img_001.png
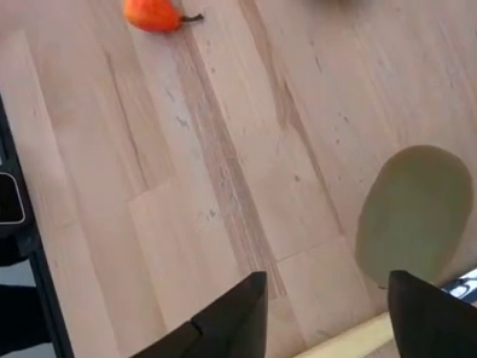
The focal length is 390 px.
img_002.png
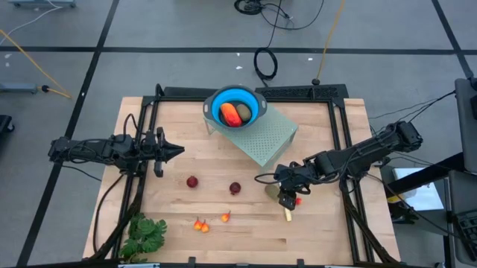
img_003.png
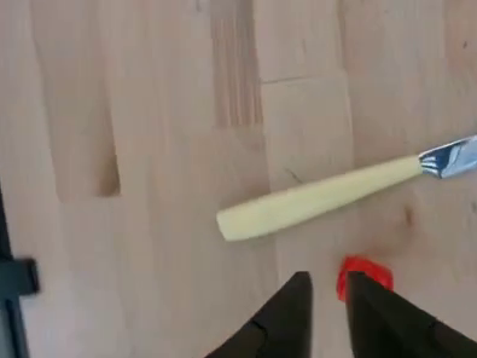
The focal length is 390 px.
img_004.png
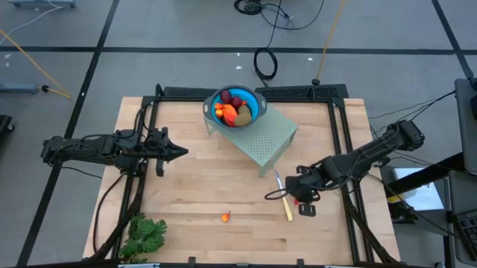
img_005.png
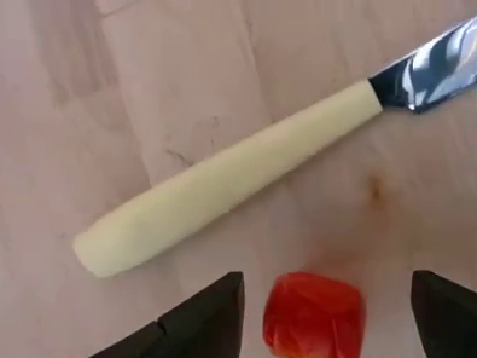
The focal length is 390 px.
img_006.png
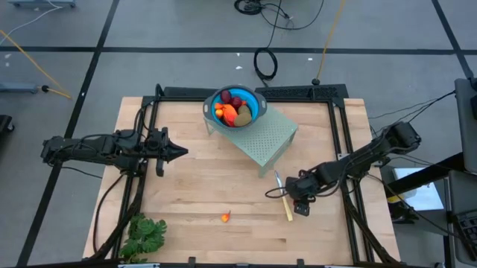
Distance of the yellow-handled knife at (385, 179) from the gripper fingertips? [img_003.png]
10.3cm in a straight line.
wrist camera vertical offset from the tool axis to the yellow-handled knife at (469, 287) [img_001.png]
Nudge it 4.9cm down.
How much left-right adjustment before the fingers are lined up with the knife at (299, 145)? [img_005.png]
Should be 0.7cm to the left.
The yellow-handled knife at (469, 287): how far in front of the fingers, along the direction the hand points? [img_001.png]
The yellow-handled knife at (469, 287) is 8.4cm ahead.
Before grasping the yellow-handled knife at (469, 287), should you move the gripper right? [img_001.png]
yes
